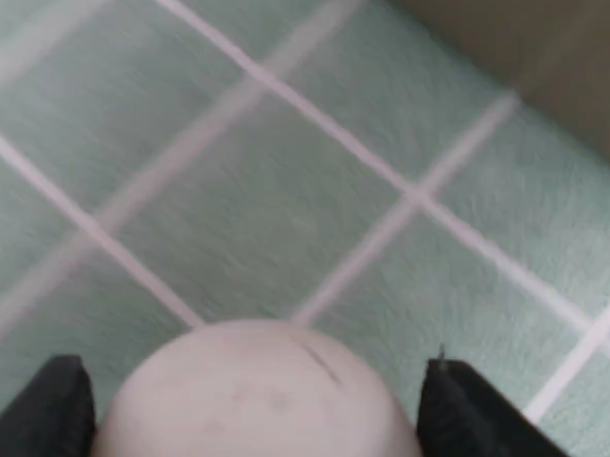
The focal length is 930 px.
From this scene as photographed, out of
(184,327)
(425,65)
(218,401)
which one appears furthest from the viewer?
(425,65)

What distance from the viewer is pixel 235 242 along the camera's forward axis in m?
0.171

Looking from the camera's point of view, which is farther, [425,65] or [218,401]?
[425,65]

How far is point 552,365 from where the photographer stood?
167mm

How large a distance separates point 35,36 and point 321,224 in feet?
0.233

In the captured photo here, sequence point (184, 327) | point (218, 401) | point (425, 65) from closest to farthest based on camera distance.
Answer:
point (218, 401), point (184, 327), point (425, 65)

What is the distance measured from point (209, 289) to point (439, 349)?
1.65 inches

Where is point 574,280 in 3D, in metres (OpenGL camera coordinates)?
(0.049, -0.009, -0.174)

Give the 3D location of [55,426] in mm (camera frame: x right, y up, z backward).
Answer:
(-26, -21, -96)

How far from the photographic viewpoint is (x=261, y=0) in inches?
7.69

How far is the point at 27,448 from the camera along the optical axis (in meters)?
0.091

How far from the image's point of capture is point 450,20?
178 mm

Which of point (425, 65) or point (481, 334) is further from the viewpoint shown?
point (425, 65)

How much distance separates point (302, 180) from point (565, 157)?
51 millimetres

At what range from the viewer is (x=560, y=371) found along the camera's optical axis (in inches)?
6.55

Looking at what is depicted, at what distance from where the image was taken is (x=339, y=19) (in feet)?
0.639

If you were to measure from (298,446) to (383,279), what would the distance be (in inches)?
3.06

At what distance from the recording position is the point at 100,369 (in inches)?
6.26

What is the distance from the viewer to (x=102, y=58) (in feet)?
0.610

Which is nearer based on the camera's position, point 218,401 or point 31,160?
point 218,401

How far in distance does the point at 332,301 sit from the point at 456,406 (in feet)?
0.216

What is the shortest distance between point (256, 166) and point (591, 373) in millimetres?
70

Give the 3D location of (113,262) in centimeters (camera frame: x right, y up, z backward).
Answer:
(-3.5, -0.6, -16.7)
